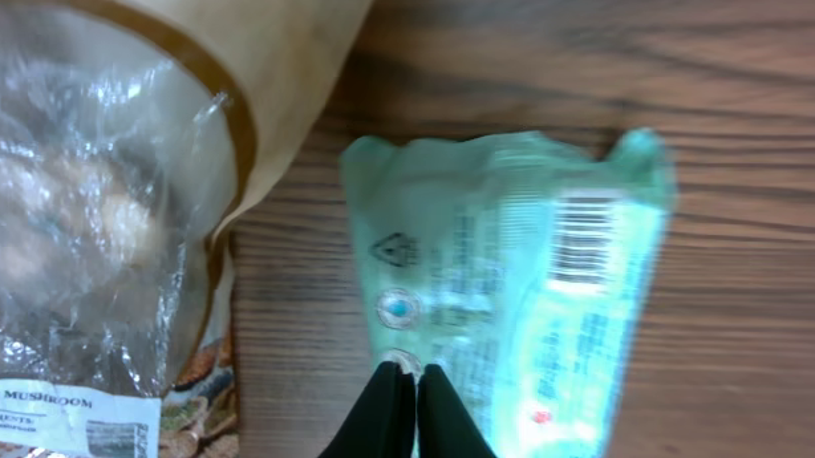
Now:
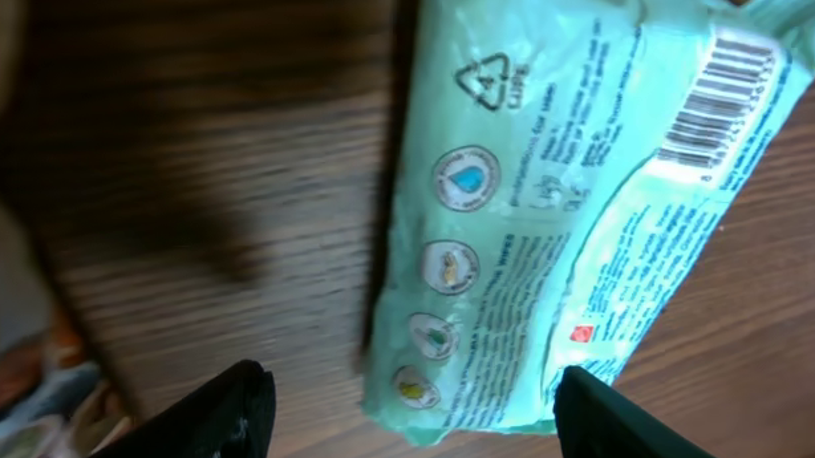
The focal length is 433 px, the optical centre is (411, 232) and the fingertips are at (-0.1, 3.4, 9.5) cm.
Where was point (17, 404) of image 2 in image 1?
[196, 382]
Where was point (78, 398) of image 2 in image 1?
[219, 390]
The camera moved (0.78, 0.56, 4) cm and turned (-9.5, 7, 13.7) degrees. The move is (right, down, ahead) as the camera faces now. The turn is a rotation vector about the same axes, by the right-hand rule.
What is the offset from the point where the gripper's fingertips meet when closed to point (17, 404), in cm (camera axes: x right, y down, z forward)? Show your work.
In image 1: (196, 382)
Lens distortion: small
Without the rotation = (196, 382) rotated by (9.5, -7, -13.7) degrees = (175, 365)
Shift in x = 175 - 17 = 158 px
Pixels from centre = 175 - 411 = -236 px
Depth = (focal length * move right - pixels from centre * move ahead) / shift = (433 * 0.78 - (-236) * 4) / 158 = (337.74 - (-944)) / 158 = 1281.74 / 158 = 8.1 cm
Right of the camera ≈ -7.5 cm
Down from the camera ≈ 3.3 cm
From the fingertips = (right, down, depth) - fingertips = (-7.5, 3.3, 8.1) - (-0.1, 3.4, 9.5) = (-7.4, -0.1, -1.4) cm
Between the fingers? no
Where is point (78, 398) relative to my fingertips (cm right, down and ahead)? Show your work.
In image 1: (219, 390)
Lens distortion: small
Without the rotation = (219, 390) rotated by (9.5, -7, -13.7) degrees = (201, 366)
Shift in x = 201 - 78 = 123 px
Pixels from centre = 201 - 411 = -210 px
Depth = (focal length * move right - pixels from centre * move ahead) / shift = (433 * 0.78 - (-210) * 4) / 123 = (337.74 - (-840)) / 123 = 1177.74 / 123 = 9.6 cm
Right of the camera ≈ -7.5 cm
Down from the camera ≈ 3.8 cm
From the fingertips = (right, down, depth) - fingertips = (-7.5, 3.8, 9.6) - (-0.1, 3.4, 9.5) = (-7.4, 0.4, 0.1) cm
Between the fingers? no
